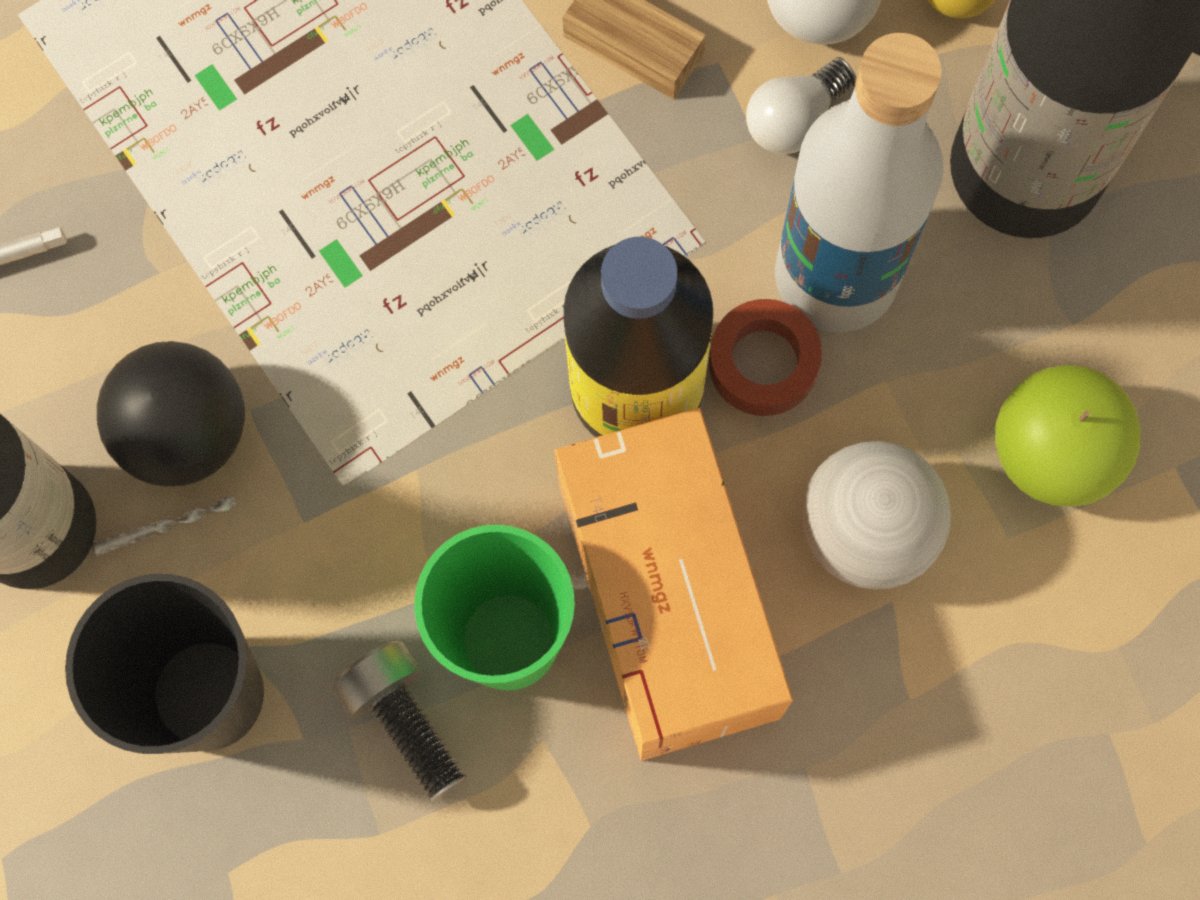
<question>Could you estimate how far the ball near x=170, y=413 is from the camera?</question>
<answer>89 cm</answer>
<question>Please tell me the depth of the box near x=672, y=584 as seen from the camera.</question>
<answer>86 cm</answer>
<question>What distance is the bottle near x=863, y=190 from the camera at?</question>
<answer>81 cm</answer>
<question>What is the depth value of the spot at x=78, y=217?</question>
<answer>98 cm</answer>
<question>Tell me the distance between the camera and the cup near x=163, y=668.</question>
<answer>92 cm</answer>
